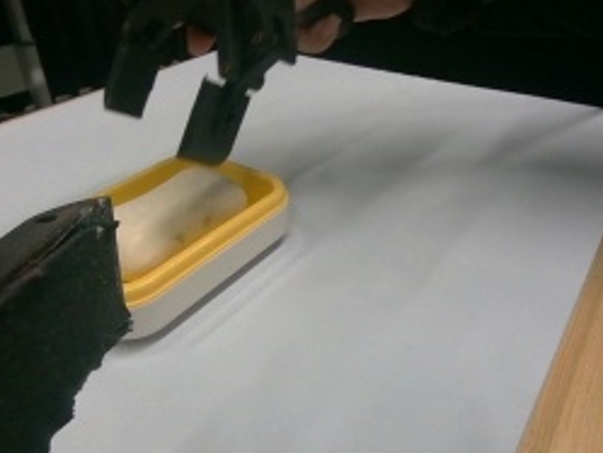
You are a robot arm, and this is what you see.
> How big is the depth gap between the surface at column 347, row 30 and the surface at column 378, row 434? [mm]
99
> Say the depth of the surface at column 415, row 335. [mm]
256
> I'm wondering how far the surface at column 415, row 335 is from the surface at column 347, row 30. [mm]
183
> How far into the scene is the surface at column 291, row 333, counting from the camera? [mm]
262
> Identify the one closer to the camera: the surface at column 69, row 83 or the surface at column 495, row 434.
surface at column 495, row 434
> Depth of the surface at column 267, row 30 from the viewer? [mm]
224
